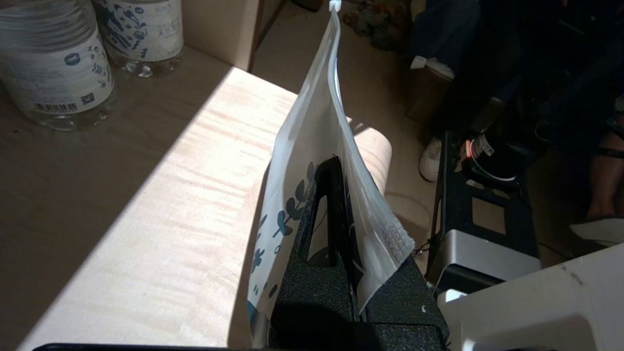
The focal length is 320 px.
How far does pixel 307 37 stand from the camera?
6.131 feet

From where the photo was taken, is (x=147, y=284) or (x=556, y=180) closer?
(x=147, y=284)

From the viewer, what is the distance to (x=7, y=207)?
0.734 feet

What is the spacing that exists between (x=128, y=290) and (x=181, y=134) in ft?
0.46

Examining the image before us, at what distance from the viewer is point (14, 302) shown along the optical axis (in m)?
0.20

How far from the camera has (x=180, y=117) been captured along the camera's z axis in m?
0.30

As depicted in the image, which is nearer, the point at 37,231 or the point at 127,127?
the point at 37,231

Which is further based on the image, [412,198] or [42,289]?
[412,198]

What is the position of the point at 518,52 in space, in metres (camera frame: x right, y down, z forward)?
(0.698, -0.416, 1.075)

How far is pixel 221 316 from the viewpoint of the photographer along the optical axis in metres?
0.23

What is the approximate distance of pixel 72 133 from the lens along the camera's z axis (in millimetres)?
266

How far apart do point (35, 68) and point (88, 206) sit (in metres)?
0.10

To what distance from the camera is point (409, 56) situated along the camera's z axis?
135.4cm

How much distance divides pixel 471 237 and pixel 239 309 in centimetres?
34.9

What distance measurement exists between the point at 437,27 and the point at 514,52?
306 millimetres

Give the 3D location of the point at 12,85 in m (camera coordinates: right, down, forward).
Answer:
(-0.208, -0.062, 0.223)

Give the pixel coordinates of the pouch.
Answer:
(317, 145)

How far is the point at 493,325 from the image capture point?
0.30 metres
